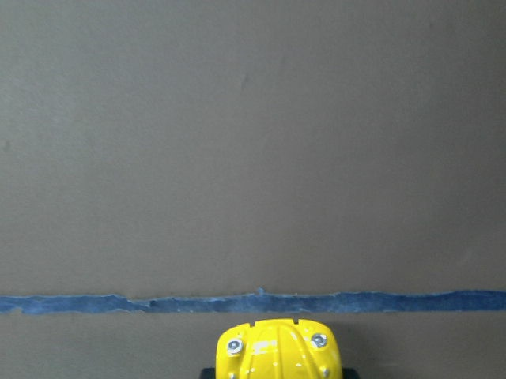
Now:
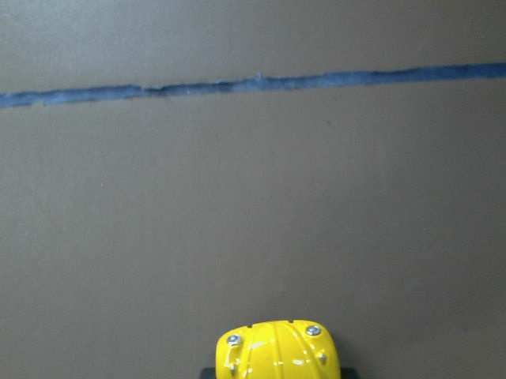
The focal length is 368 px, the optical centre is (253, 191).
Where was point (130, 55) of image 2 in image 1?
[111, 253]
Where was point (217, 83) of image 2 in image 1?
[212, 301]
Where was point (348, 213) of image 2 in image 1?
out of view
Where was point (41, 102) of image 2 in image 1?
[19, 311]
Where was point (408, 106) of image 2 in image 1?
[433, 345]
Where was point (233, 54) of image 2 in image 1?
[231, 259]
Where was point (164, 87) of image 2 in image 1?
[151, 300]
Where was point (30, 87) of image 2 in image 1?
[5, 290]
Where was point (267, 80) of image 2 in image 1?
[270, 298]
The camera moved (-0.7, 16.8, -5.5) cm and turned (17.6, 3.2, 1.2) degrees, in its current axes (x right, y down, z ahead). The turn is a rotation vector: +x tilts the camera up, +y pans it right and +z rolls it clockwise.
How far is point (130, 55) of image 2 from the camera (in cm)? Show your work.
Same point in image 1: (111, 253)
Lens distortion: small
Without the rotation = (111, 253) rotated by (-17.6, -3.2, -1.2) degrees = (72, 387)
Shift in y = 387 − 55 = 332 px
Pixels from centre = 387 − 191 = 196 px
Depth = (focal length × move down − pixels from centre × move ahead) / shift = (368 × 16.8 − 196 × (-5.5)) / 332 = (6182.4 − (-1078)) / 332 = 7260.4 / 332 = 21.9 cm
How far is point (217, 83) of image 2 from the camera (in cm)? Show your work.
Same point in image 1: (212, 301)
Lens distortion: small
Without the rotation = (212, 301) rotated by (-17.6, -3.2, -1.2) degrees = (187, 444)
Shift in y = 444 − 83 = 361 px
Pixels from centre = 444 − 191 = 253 px
Depth = (focal length × move down − pixels from centre × move ahead) / shift = (368 × 16.8 − 253 × (-5.5)) / 361 = (6182.4 − (-1391.5)) / 361 = 7573.9 / 361 = 21.0 cm
